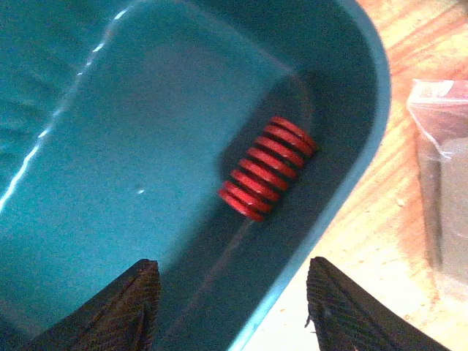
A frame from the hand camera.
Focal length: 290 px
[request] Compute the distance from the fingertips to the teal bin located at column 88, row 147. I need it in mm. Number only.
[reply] 126
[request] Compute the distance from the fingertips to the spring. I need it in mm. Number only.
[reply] 65
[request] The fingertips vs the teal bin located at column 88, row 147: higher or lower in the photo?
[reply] lower
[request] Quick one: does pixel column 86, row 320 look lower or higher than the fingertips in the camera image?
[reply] lower
